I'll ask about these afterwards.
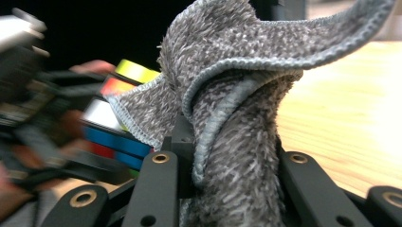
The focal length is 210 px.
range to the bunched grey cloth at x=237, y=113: 2.9 inches.
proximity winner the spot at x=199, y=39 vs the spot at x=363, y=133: The spot at x=199, y=39.
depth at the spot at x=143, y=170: 2.6 inches.
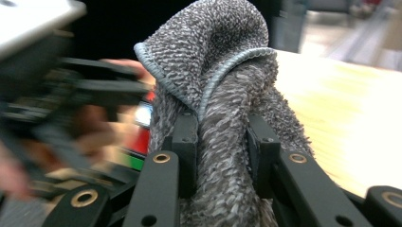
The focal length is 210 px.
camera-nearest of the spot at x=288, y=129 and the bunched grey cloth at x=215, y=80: The bunched grey cloth at x=215, y=80.
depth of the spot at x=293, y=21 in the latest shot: 63.2 inches.
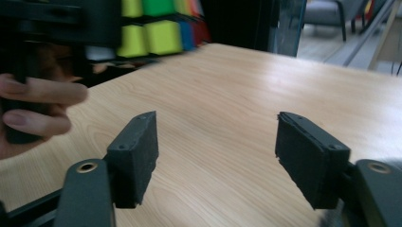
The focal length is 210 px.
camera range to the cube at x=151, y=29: 4.2 inches.
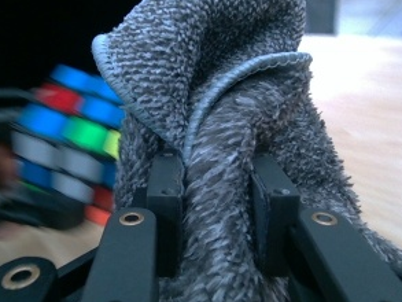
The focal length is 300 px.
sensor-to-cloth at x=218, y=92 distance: 3.9 inches.
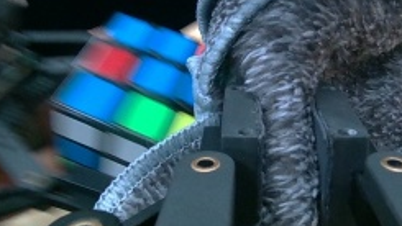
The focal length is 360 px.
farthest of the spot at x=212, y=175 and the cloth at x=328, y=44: The cloth at x=328, y=44.
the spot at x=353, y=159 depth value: 2.8 inches.
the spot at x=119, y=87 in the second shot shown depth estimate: 6.2 inches.
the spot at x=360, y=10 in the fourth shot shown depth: 84.9 inches.
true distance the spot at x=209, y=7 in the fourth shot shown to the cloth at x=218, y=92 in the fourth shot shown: 1.1 inches.
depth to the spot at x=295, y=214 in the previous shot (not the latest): 3.0 inches.
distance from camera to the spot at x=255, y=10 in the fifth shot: 3.5 inches.
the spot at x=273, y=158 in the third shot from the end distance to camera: 9.6 inches.
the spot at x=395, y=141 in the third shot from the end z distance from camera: 9.9 inches.
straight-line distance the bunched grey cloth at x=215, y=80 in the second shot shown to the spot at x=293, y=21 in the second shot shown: 71.5 inches.
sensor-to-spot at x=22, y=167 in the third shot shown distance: 10.4 inches.
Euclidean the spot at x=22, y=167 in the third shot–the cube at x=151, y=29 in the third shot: 11.2 inches.
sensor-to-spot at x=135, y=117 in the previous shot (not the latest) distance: 3.6 inches.
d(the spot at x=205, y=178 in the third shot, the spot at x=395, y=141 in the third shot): 9.4 inches.
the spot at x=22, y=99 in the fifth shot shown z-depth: 7.4 inches.
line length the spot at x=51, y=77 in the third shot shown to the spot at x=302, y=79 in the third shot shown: 16.2 inches.
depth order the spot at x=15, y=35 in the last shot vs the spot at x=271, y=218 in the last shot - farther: The spot at x=15, y=35 in the last shot.
